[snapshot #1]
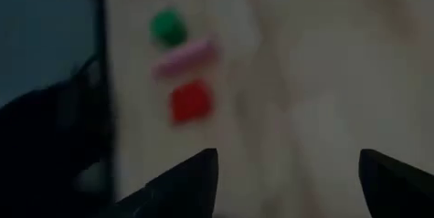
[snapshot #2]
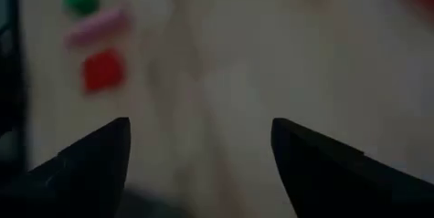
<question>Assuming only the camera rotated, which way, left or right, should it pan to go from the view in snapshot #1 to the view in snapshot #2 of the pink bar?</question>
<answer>right</answer>
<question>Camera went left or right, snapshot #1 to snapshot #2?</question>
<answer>right</answer>
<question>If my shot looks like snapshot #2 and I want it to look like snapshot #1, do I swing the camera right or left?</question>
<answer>left</answer>
